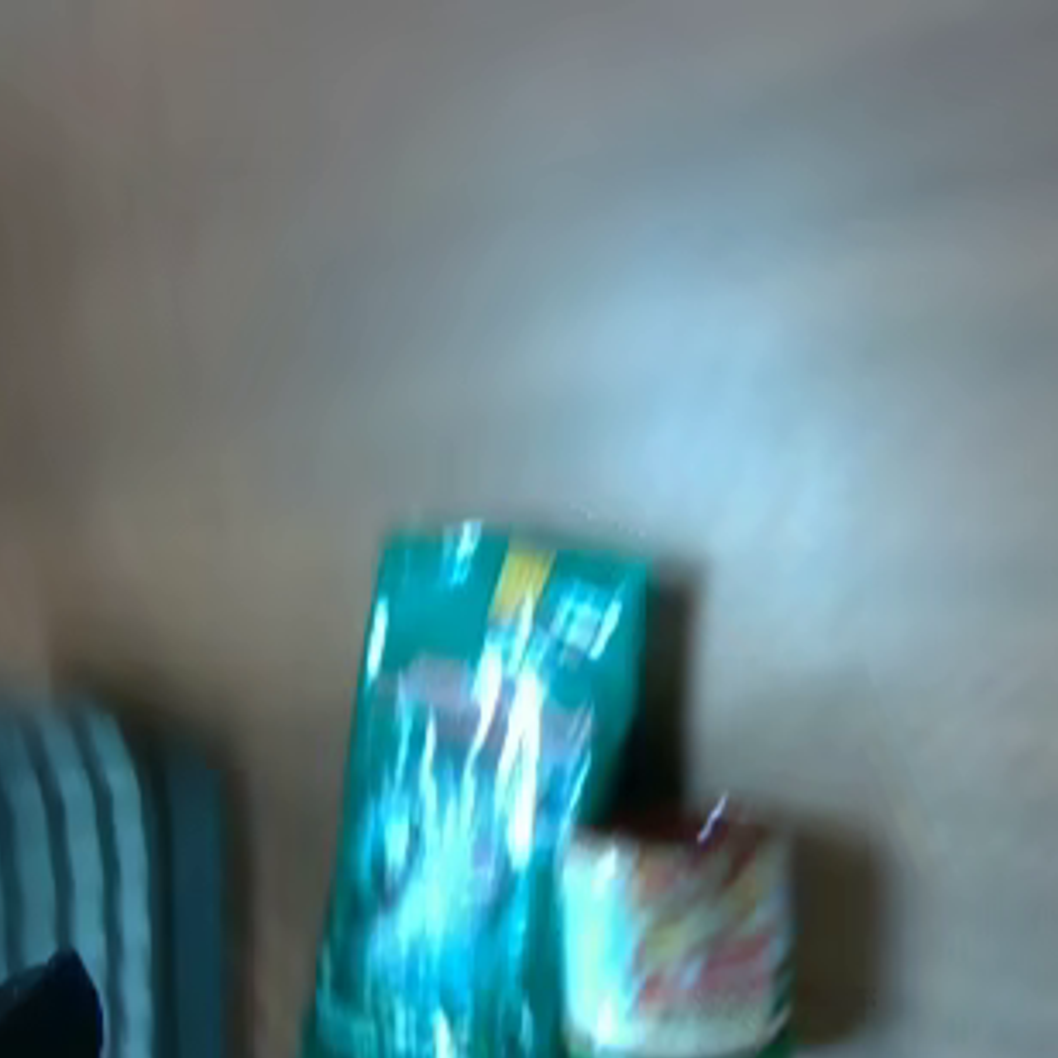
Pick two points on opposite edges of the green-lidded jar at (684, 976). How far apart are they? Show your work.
Physical size ≈ 6.4 cm
Endpoints: (564, 980), (787, 973)
Size in the image = √((787 - 564)² + (980 - 973)²) = 223 px
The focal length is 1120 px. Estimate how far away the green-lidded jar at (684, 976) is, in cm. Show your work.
Distance = focal length · physical size / size in the image = 1120 · 6.4 / 223 = 32.1 cm
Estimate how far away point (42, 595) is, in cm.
67.4
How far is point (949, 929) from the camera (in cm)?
31.5
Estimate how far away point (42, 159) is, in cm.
64.2
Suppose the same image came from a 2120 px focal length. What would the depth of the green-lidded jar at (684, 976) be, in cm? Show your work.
Distance = focal length · physical size / size in the image = 2120 · 6.4 / 223 = 60.8 cm
